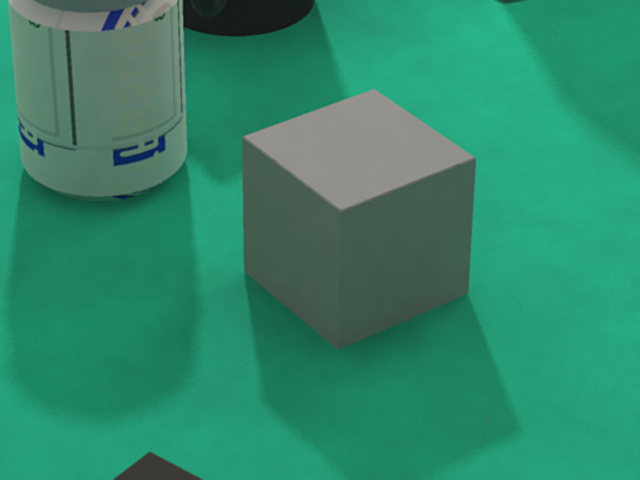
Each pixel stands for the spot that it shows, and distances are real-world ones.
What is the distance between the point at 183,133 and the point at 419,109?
0.105 meters

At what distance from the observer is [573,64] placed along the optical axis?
34.16 inches

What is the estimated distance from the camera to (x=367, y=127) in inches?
28.19

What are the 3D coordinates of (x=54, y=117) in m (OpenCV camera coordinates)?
(-0.095, -0.044, 0.756)

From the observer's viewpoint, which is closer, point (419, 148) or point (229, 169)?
point (419, 148)

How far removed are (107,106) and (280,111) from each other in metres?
0.104

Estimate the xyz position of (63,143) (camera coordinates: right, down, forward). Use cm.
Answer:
(-9.3, -3.5, 76.1)

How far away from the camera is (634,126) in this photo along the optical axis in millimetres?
827

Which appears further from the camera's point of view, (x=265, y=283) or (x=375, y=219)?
(x=265, y=283)

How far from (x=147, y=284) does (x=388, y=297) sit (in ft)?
0.289

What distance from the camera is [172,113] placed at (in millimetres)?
770

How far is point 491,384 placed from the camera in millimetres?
690

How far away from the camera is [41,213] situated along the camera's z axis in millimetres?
772

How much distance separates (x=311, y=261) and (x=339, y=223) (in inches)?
1.10

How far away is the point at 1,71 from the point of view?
0.859 metres

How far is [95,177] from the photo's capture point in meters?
0.766

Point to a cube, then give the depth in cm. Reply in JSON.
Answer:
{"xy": [357, 216], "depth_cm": 67.9}

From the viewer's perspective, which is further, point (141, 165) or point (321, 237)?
point (141, 165)
